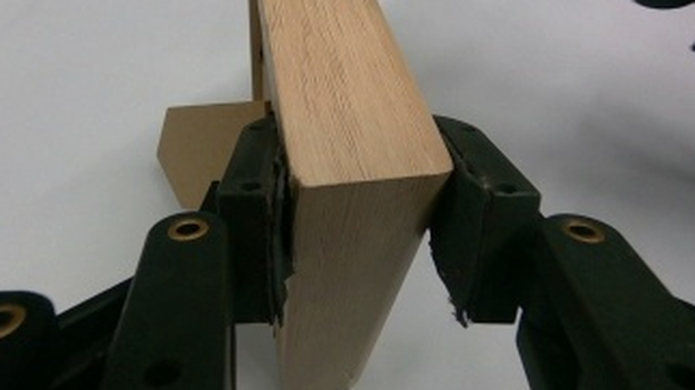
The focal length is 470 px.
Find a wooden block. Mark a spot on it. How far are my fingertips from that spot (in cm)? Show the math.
Where the fingertips would meet: pixel (356, 167), depth ≈ 11.2 cm
Wooden block: pixel (366, 151), depth ≈ 6.7 cm
Ahead = object depth - fingertip depth = 6.7 - 11.2 = -4.5 cm
Right of the fingertips ≈ -0.3 cm
Down from the fingertips ≈ -0.5 cm
Total distance = sqrt(ahead^2 + right^2 + down^2) = sqrt((-4.5)^2 + (-0.3)^2 + (-0.5)^2) = 4.5 cm
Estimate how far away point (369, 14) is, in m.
0.090
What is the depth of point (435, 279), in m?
0.191
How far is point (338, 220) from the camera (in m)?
0.069
